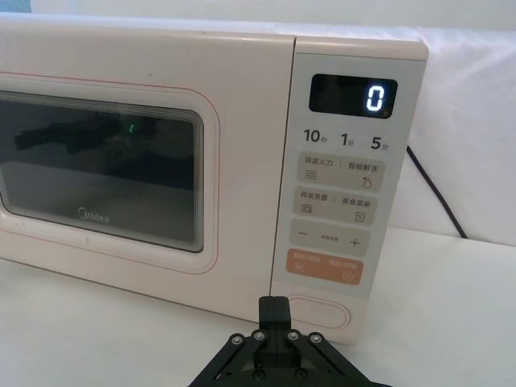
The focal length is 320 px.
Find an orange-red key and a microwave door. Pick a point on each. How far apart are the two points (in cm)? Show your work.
Orange-red key: at (324, 266), depth ~ 25.5 cm
Microwave door: at (122, 161), depth ~ 27.6 cm
Gap in the image plane ~ 19.3 cm
Depth gap = 27.6 - 25.5 = 2.1 cm
Total distance = sqrt(gap in the image plane**2 + depth gap**2) = sqrt(19.3**2 + 2.1**2) = 19.4 cm
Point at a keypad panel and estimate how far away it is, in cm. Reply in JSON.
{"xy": [339, 161], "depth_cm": 22.2}
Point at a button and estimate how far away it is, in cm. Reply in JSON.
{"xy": [318, 312], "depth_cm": 27.3}
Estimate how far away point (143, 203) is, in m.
0.287
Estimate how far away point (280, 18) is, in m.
0.512
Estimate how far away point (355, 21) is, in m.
0.474
